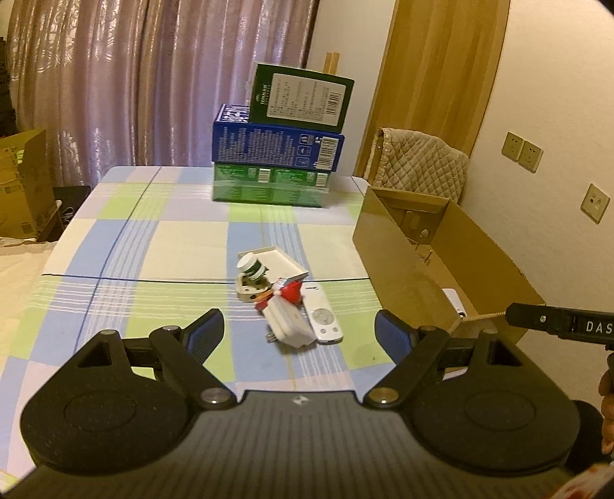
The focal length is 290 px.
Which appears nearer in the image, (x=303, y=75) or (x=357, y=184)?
(x=303, y=75)

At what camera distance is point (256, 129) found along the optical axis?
21.59 inches

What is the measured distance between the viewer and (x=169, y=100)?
1261 millimetres

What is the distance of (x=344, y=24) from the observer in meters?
0.90

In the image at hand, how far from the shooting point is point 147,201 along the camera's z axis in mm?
585

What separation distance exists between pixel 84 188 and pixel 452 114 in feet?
6.34

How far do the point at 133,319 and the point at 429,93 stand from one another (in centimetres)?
99.1

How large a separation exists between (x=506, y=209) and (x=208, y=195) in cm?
97.7

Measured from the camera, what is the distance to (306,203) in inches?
26.73

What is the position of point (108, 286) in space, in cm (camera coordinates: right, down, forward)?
(-30.4, 6.7, 37.7)

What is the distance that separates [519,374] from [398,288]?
0.36 meters

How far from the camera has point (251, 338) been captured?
36.9 cm

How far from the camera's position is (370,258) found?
20.32 inches

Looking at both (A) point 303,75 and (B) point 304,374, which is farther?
(A) point 303,75

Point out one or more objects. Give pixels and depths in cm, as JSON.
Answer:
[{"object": "white adapter", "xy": [289, 326], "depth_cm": 33.2}, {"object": "small green-and-white bottle", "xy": [251, 266], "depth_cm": 40.2}, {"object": "white remote", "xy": [324, 316], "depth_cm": 40.5}, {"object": "red toy", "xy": [290, 291], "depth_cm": 39.9}, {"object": "flat white box", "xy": [282, 265], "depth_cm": 50.0}]

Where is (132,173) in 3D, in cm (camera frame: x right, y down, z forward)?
(-46.5, -19.5, 67.6)

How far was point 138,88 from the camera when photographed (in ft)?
3.82

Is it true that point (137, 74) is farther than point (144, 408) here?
Yes
